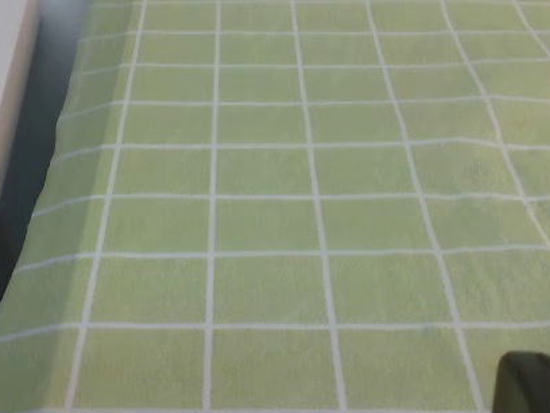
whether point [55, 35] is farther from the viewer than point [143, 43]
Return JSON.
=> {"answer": true}
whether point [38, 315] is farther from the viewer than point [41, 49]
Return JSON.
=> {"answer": false}
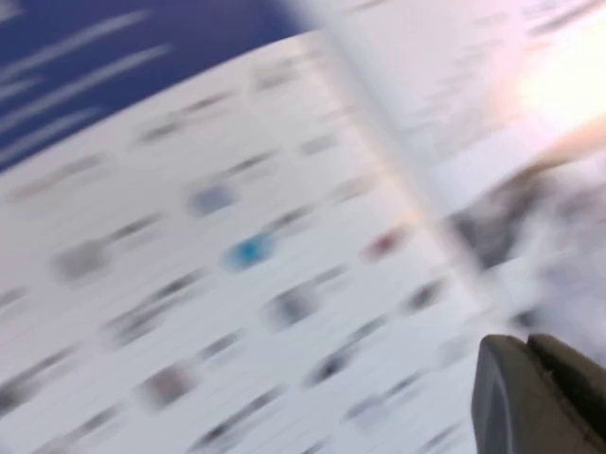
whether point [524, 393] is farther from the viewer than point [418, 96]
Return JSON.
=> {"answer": false}
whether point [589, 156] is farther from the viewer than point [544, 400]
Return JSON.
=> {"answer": true}
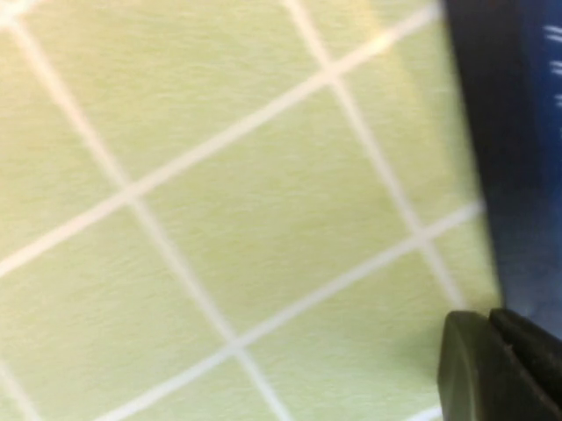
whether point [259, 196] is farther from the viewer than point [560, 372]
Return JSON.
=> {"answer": true}
